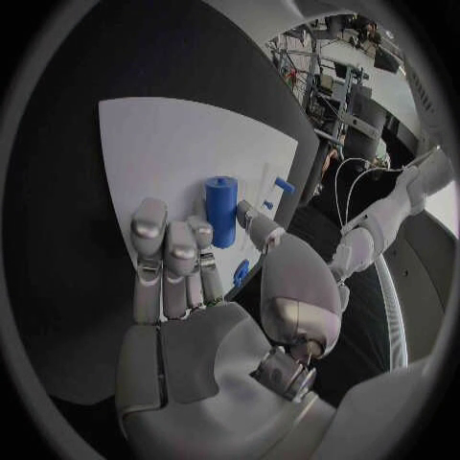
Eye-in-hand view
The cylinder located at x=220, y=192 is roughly 3.1 cm across.
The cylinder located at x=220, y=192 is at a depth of 12.3 cm.
